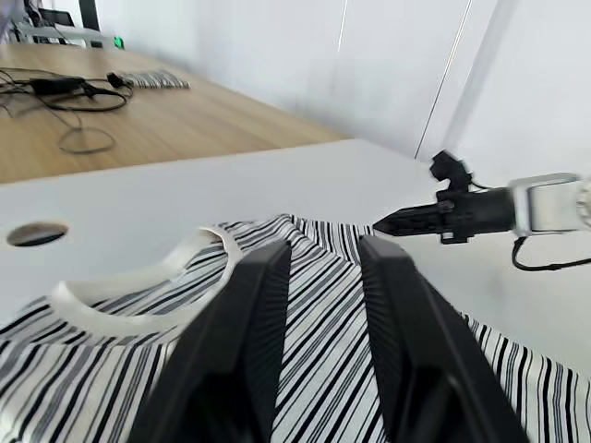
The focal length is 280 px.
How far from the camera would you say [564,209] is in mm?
267

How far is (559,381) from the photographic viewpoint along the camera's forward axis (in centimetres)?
26.2

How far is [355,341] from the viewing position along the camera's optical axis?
0.257m

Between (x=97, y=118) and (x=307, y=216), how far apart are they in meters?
0.509

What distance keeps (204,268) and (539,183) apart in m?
0.352

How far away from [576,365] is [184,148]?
665mm

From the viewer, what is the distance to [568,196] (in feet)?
0.865

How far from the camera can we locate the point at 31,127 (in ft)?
1.595

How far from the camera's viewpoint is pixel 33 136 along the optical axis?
463 mm

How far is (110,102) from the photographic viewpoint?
0.687 m

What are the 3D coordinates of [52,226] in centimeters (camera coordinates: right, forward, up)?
(-27.9, 30.6, 0.9)

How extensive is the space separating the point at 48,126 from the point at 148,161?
21.5 cm

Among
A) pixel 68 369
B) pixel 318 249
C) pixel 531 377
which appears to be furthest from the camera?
pixel 318 249

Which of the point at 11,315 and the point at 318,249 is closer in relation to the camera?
the point at 11,315

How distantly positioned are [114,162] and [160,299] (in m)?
0.316

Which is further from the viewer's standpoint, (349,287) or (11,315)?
(349,287)

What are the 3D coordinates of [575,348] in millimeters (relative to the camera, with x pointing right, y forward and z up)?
(300, 306, -127)

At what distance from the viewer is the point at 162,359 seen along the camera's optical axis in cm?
20.6

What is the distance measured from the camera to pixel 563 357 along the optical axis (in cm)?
29.1

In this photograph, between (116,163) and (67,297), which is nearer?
(67,297)

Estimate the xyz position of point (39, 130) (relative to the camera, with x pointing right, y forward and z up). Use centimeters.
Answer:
(-46.8, 48.5, 18.3)

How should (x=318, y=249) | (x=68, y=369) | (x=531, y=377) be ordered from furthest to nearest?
(x=318, y=249)
(x=531, y=377)
(x=68, y=369)

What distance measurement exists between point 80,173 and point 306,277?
366 mm
